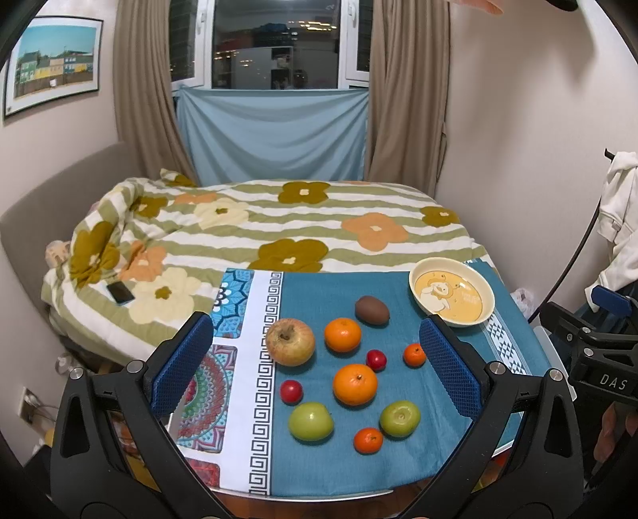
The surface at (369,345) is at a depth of 37.6 centimeters.
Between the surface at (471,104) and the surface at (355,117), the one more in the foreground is the surface at (471,104).
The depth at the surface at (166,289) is 69.6 centimeters.
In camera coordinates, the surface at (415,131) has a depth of 143.7 centimeters.
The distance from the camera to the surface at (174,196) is 117.3 centimeters.
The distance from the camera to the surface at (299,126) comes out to 150.6 centimeters.
